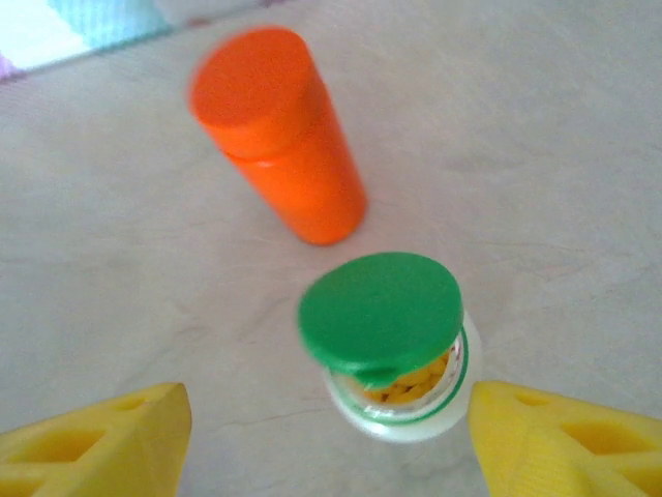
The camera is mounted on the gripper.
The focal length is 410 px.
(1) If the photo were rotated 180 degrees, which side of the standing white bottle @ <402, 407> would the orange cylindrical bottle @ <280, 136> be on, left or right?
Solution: Right
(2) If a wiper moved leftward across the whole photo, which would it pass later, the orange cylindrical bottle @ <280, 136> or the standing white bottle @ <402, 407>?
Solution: The orange cylindrical bottle
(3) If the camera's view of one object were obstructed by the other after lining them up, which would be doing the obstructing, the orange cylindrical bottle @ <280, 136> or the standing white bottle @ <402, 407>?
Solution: The standing white bottle
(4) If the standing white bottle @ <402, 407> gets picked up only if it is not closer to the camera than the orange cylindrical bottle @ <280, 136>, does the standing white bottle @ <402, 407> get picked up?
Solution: No
